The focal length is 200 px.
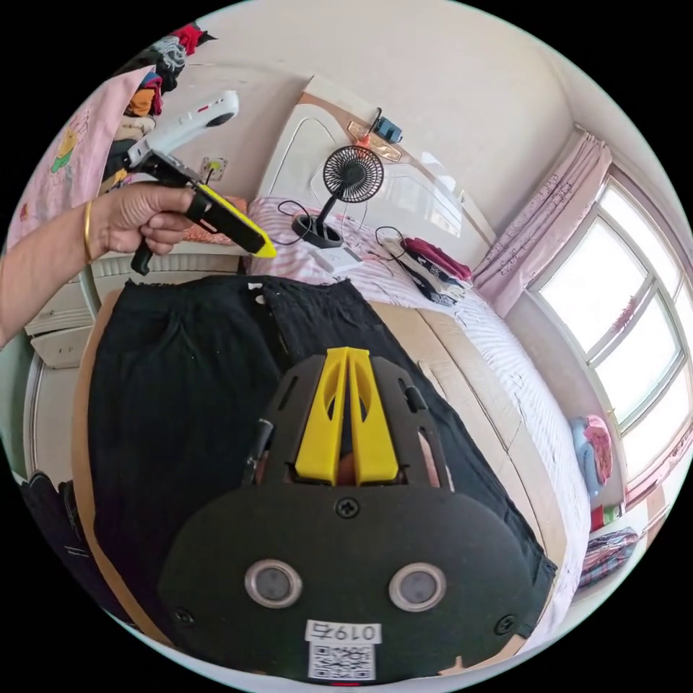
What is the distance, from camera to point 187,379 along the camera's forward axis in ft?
0.820

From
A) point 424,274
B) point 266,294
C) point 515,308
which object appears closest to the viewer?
point 266,294

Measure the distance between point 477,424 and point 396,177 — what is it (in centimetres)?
159.6

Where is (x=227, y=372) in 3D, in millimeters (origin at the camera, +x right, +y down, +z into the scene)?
(-187, 32, 284)

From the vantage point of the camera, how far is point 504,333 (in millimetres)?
1835

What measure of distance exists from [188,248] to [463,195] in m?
2.237

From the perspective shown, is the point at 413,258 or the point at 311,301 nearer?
the point at 311,301

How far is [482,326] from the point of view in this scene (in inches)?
56.64

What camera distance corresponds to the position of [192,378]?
255 millimetres

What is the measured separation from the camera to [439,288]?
1073 millimetres

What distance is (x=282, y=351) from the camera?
348 millimetres

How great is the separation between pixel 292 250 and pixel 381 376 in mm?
726

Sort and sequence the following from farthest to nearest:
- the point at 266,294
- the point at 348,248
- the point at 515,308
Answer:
1. the point at 515,308
2. the point at 348,248
3. the point at 266,294

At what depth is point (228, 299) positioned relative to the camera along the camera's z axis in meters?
0.354

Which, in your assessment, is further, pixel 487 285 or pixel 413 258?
pixel 487 285

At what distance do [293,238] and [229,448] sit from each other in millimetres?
772

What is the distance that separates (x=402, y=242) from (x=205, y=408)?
1.335 m

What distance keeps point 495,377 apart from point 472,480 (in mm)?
703

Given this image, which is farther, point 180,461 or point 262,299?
point 262,299

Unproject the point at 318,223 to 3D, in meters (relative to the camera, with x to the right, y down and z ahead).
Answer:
(-0.132, -0.621, 0.862)

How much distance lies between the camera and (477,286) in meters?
2.483

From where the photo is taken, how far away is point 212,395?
25.6 cm

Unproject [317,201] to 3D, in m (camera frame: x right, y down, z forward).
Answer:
(-0.172, -0.920, 1.038)
